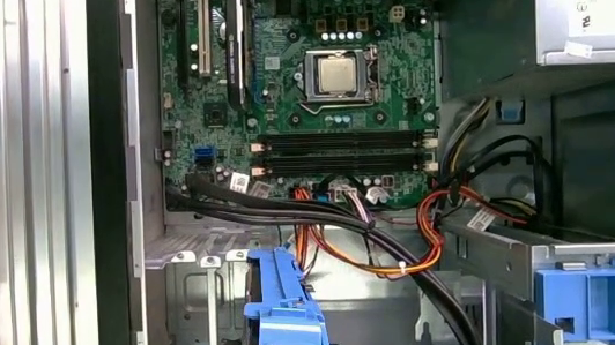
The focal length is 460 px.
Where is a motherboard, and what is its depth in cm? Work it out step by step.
Pixel: (296, 57)
Edges: (161, 66), (433, 62)
Span in the image = √((433 − 161)² + (66 − 62)²) = 272 px
Real span ≈ 24.3 cm
Depth = focal length × real span / span in the image = 460 × 24.3 / 272 = 41.1 cm
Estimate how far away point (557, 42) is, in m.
0.261
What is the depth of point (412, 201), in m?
0.406
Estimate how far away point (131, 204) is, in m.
0.262
